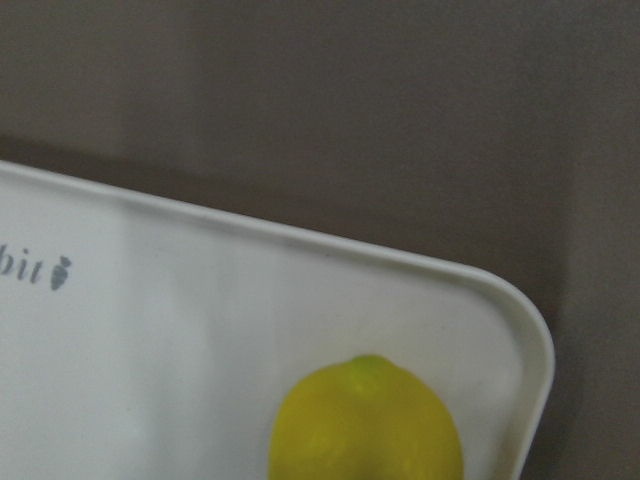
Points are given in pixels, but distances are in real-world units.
The estimated distance from the spot at pixel (426, 365) to the spot at pixel (491, 223) is 6 cm.
The estimated distance from the spot at pixel (446, 352) to the spot at pixel (137, 295) is 13 cm.
The estimated distance from the spot at pixel (311, 323) to the spot at pixel (111, 117) is 11 cm.
